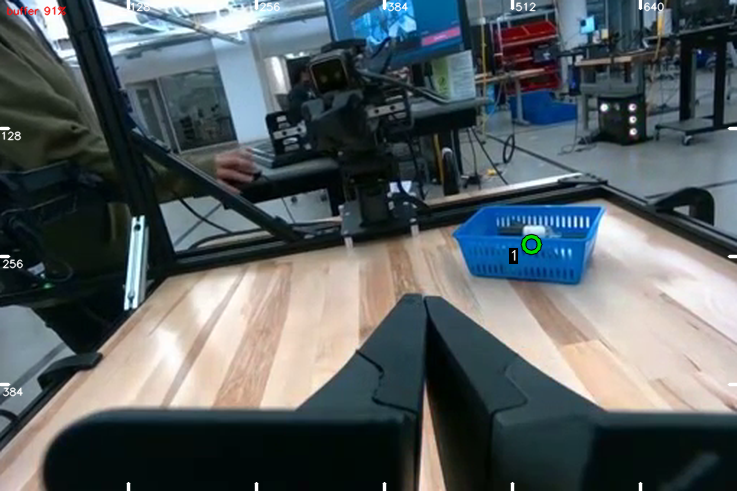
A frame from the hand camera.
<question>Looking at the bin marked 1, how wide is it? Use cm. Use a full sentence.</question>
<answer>The width across the bin marked 1 works out to 14.3 cm.</answer>
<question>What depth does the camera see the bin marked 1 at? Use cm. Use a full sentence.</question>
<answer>The camera sees the bin marked 1 at a depth of 50.4 cm.</answer>
